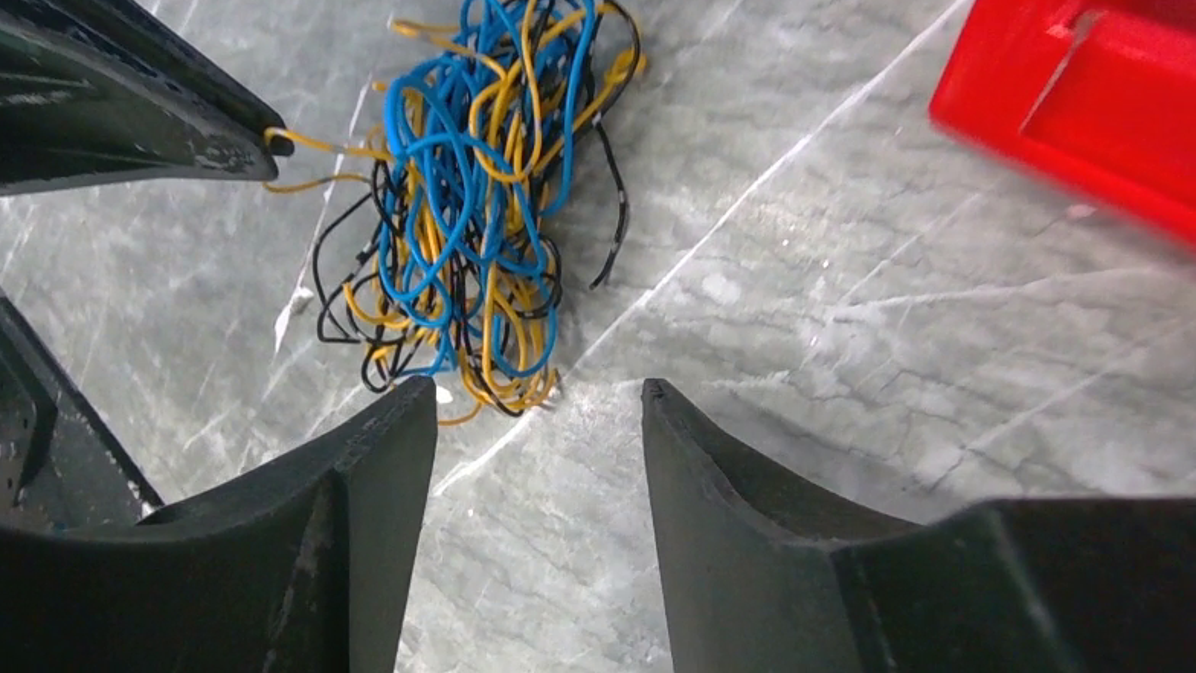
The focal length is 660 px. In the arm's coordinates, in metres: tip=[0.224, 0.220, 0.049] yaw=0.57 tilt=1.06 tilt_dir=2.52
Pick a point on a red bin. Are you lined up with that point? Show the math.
Red bin: pixel (1068, 84)
Going straight down, the gripper lands at: (618, 384)
Offset right in the image ≈ 0.099 m
Offset up in the image ≈ 0.048 m
Image right, in the arm's axes = (cos(yaw), sin(yaw)) = (cos(0.57), sin(0.57)) = (0.842, 0.540)
Image up, in the arm's axes = (-sin(yaw), cos(yaw)) = (-0.540, 0.842)
Move = offset right × image right + offset up × image up = 0.099 × (0.842, 0.540) + 0.048 × (-0.540, 0.842) = (0.057, 0.094) m
New position = tip + move = (0.224, 0.220) + (0.057, 0.094) = (0.281, 0.314) m
Distance to move = √(0.057² + 0.094²) = 0.110 m
Lined up (within 0.02 m)? 0.110 ≥ 0.02, so no
